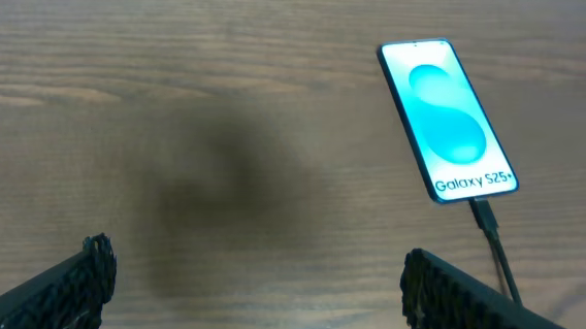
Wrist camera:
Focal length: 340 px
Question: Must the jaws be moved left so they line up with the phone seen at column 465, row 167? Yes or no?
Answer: no

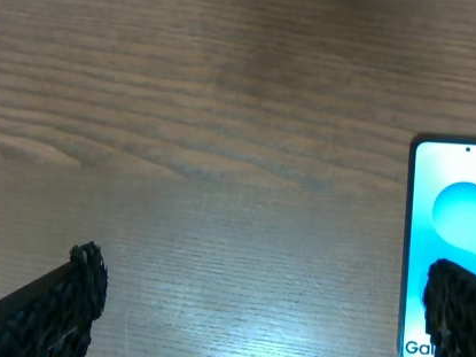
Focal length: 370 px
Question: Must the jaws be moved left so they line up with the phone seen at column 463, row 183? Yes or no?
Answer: no

